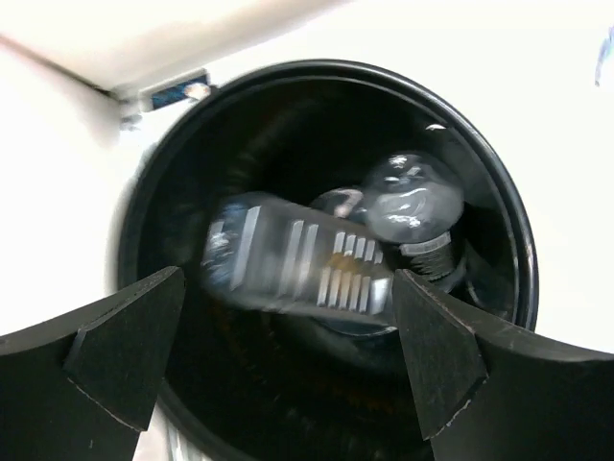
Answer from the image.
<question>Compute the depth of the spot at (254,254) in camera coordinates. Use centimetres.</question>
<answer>26.7 centimetres</answer>
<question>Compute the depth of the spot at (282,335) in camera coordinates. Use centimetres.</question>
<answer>36.0 centimetres</answer>
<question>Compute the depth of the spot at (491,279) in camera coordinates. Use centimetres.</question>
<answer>21.7 centimetres</answer>
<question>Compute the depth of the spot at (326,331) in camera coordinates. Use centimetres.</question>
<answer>42.3 centimetres</answer>
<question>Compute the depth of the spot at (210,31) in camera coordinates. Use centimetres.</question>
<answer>51.4 centimetres</answer>
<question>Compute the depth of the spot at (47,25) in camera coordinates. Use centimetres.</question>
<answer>45.1 centimetres</answer>
